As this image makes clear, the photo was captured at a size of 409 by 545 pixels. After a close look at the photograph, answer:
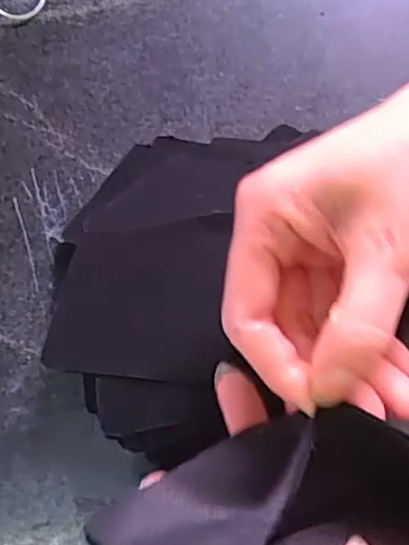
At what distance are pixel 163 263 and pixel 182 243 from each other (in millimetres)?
13

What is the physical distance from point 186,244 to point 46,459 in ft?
0.405

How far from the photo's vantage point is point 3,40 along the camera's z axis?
0.352m

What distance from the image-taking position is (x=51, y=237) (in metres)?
0.323

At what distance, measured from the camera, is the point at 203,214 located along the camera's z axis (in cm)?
29.2

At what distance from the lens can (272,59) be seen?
343mm

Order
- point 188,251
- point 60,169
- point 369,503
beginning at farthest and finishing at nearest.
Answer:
point 60,169, point 188,251, point 369,503

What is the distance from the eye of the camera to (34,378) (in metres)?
0.307

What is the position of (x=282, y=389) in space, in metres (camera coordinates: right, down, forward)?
(0.027, 0.039, 0.210)

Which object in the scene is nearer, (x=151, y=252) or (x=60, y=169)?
(x=151, y=252)

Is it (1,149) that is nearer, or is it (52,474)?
(52,474)

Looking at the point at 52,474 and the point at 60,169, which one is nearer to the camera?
the point at 52,474

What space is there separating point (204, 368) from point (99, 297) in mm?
59

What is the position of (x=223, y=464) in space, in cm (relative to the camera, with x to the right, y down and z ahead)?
(0.7, 6.8, 22.4)

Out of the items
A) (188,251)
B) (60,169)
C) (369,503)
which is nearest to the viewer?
(369,503)

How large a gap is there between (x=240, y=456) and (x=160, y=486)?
30 millimetres

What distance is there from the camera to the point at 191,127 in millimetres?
335

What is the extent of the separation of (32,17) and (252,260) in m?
0.238

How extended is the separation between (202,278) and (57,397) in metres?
0.095

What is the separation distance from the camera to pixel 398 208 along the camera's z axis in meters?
0.193

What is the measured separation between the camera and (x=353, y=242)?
0.198 m

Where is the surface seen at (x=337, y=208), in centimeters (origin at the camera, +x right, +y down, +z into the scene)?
(4.4, -2.1, 20.2)

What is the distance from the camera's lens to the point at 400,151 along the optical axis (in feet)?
0.652
